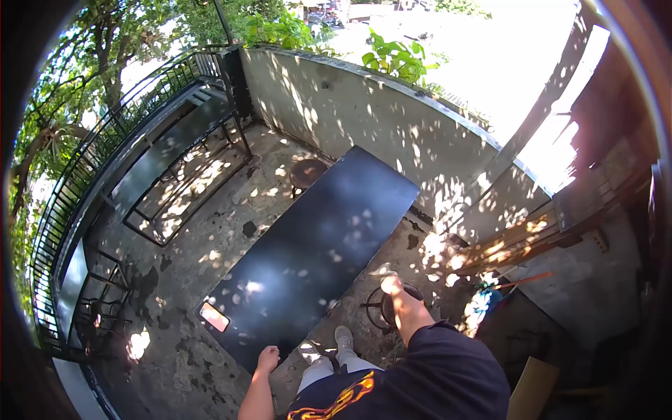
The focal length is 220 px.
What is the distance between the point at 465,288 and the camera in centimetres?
145.4

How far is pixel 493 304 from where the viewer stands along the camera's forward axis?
1.319m

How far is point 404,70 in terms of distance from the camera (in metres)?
1.075

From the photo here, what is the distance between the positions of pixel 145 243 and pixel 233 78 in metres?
1.800

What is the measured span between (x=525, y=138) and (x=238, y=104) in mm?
2282

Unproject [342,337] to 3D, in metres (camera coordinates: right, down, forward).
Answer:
(0.036, 0.803, 1.250)

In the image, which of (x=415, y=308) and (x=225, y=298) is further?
(x=225, y=298)

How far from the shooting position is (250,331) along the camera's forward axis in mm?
771

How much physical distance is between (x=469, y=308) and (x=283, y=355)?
1471mm

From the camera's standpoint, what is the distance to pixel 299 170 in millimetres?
1406

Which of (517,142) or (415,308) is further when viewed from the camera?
(517,142)

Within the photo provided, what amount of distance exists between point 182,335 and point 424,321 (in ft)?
5.637

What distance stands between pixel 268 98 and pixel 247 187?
2.780 ft

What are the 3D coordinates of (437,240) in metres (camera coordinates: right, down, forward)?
(0.812, 0.209, 1.615)

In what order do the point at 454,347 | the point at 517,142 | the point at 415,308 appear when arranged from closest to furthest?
the point at 454,347 < the point at 415,308 < the point at 517,142

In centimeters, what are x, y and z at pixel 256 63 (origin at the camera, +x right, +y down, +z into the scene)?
(-67.4, -125.9, 138.7)

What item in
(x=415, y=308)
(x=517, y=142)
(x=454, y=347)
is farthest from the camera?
(x=517, y=142)

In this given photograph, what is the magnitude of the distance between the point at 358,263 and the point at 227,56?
6.673ft

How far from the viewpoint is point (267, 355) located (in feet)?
1.899

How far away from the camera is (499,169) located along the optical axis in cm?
85.8

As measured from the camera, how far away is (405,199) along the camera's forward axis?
41.96 inches

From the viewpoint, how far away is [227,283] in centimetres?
83.8
